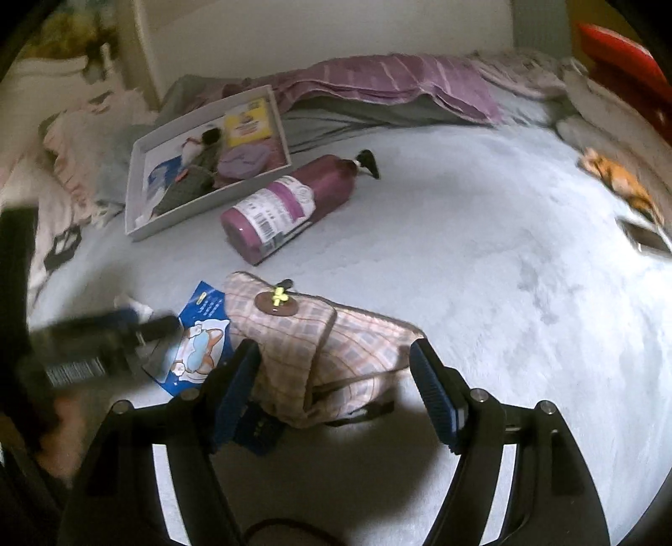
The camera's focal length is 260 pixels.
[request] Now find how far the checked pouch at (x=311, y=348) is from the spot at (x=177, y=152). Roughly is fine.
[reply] about 424 mm
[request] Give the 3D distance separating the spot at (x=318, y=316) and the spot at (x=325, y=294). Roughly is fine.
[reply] about 71 mm
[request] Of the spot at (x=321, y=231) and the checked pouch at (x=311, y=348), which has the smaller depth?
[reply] the checked pouch at (x=311, y=348)
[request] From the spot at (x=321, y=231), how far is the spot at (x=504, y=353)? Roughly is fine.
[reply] about 188 mm
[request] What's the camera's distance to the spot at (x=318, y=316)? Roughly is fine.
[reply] about 124 mm
